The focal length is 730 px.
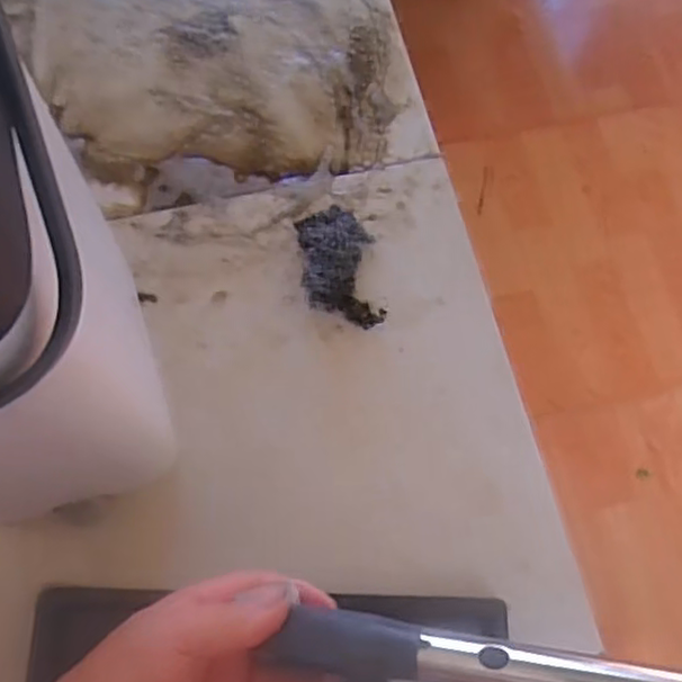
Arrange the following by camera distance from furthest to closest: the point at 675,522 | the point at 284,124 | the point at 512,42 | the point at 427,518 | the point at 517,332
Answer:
1. the point at 512,42
2. the point at 517,332
3. the point at 675,522
4. the point at 284,124
5. the point at 427,518

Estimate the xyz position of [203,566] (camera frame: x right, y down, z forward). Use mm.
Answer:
(-103, 168, 543)

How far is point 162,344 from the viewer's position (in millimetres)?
580

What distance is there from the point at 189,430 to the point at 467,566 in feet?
0.765

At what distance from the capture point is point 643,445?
4.256 ft

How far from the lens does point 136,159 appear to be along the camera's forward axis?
0.641 meters

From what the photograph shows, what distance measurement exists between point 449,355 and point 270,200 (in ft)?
0.673

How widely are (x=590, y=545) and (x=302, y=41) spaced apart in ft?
3.168

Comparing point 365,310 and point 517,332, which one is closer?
point 365,310

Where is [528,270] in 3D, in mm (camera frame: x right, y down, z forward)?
(355, -133, 1381)

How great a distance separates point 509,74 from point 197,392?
4.192 feet

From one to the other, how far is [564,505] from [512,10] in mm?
1187

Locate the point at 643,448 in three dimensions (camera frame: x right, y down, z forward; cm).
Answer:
(53.7, 19.1, 129.5)

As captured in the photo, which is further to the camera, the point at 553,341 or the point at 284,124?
the point at 553,341

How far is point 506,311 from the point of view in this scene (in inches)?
53.98

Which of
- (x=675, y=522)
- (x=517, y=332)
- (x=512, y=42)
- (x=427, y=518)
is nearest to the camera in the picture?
(x=427, y=518)

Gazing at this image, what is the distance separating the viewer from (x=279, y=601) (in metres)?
0.326

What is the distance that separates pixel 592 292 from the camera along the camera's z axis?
1.390m

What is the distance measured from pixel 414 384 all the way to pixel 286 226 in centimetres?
17.4

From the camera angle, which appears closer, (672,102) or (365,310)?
(365,310)

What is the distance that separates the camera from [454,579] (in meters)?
0.533

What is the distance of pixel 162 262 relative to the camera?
605 mm

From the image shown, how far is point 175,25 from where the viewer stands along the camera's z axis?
0.689 meters
